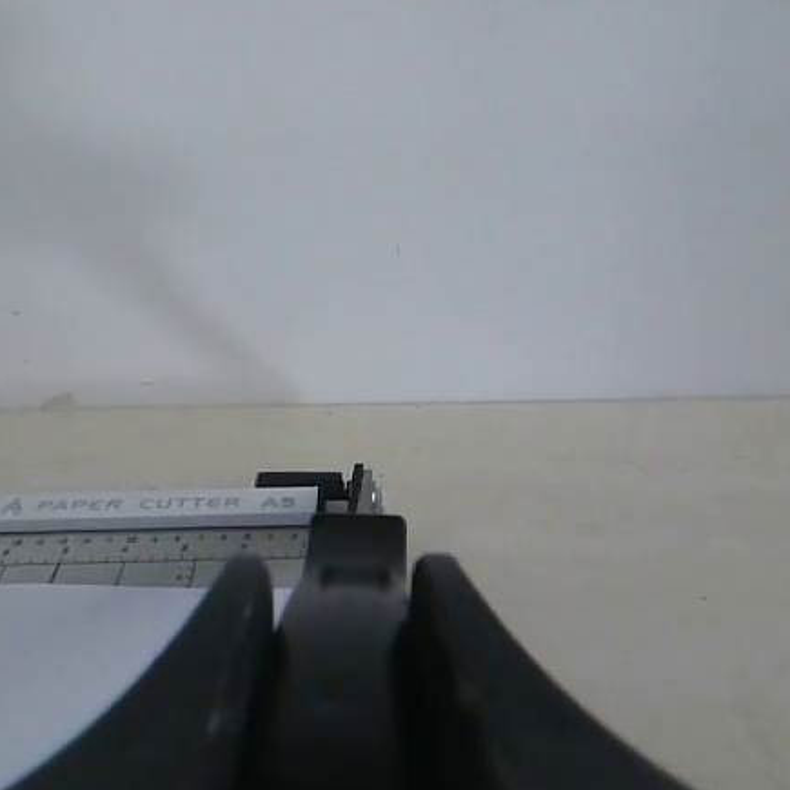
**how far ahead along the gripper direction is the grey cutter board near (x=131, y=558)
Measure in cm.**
22.6 centimetres

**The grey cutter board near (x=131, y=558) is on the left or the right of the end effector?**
Left

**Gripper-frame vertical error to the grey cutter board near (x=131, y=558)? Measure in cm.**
Down: 12.9 centimetres

